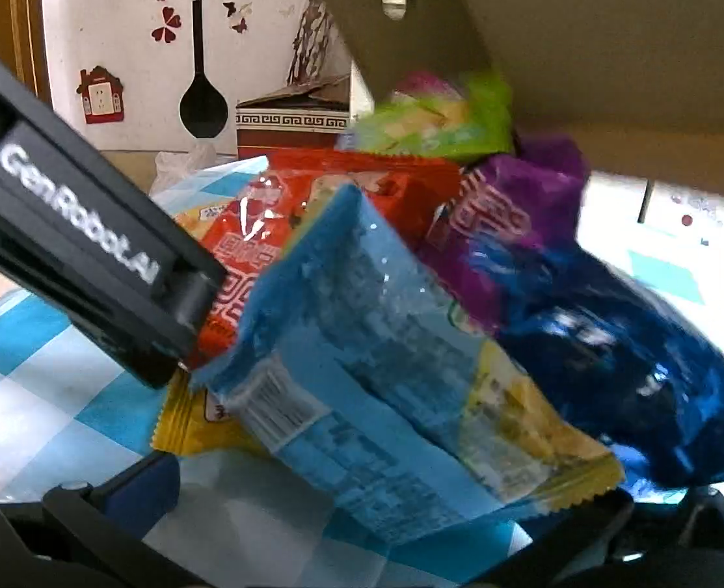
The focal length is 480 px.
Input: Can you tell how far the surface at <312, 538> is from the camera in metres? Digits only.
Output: 0.137
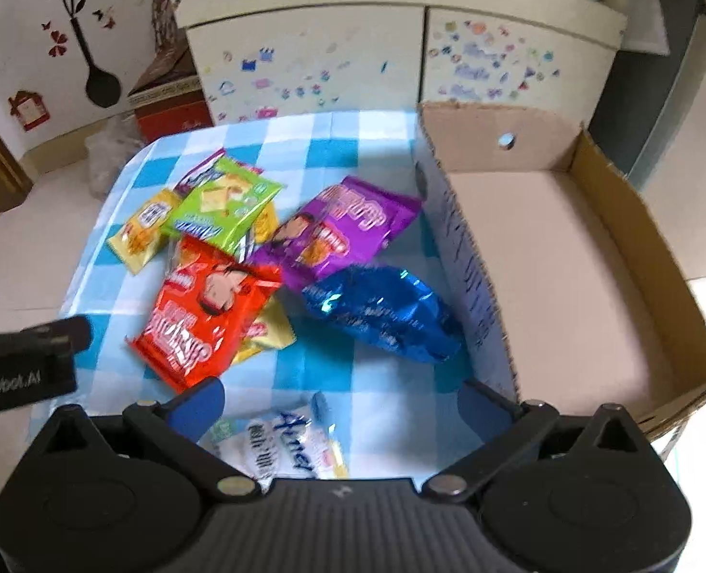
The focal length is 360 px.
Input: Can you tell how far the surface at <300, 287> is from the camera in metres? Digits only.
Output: 0.240
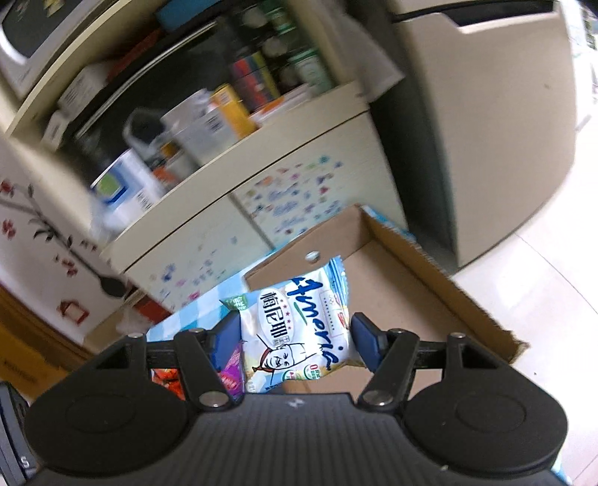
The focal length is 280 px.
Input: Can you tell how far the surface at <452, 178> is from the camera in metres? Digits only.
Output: 0.413
